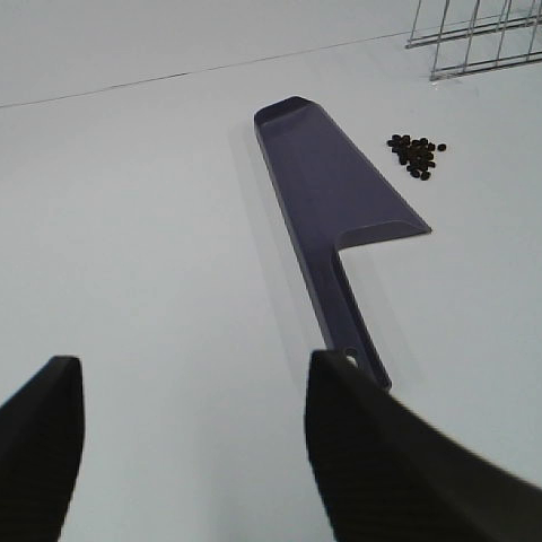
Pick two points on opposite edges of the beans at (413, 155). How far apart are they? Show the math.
True span ≈ 4.6 cm
Edges: (389, 147), (435, 163)
Span in pixels = sqrt((435 - 389)^2 + (163 - 147)^2) = 49 px
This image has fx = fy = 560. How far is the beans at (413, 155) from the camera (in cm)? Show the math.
Distance = focal length * true span / span in pixels = 560 * 4.6 / 49 = 52.6 cm
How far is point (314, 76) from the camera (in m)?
0.66
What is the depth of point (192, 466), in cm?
37.0
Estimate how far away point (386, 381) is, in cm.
38.7
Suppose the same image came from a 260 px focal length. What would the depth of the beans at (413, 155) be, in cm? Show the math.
Distance = focal length * true span / span in pixels = 260 * 4.6 / 49 = 24.4 cm
